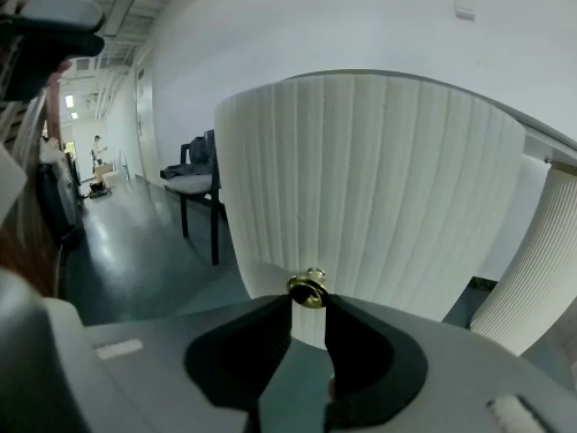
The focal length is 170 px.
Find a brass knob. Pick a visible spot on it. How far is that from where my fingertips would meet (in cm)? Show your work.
Where the fingertips would meet: pixel (300, 291), depth ≈ 10.7 cm
Brass knob: pixel (305, 289), depth ≈ 10.2 cm
Ahead = object depth − fingertip depth = 10.2 − 10.7 = -0.5 cm
Right of the fingertips ≈ 0.3 cm
Down from the fingertips ≈ -0.4 cm
Straight-line distance = √(ahead² + right² + down²) = √((-0.5)² + 0.3² + (-0.4)²) = 0.7 cm
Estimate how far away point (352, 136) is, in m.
0.075
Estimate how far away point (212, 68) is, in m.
0.950
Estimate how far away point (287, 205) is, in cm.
9.6
